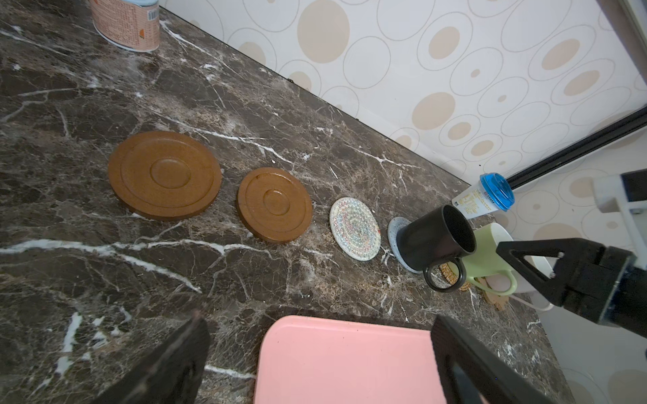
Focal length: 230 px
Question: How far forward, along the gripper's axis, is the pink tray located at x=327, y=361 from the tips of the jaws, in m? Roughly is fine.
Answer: 0.10

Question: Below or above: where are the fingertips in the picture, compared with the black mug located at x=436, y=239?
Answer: below

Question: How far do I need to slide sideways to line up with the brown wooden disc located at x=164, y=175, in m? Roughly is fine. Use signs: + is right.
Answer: -0.18

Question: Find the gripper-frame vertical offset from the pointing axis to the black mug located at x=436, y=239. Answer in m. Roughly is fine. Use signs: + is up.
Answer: -0.12

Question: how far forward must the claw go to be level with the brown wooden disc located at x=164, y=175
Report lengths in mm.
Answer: 182

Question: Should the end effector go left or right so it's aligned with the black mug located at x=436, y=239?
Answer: right

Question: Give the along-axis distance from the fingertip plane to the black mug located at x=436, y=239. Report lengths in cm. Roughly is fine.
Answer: 23

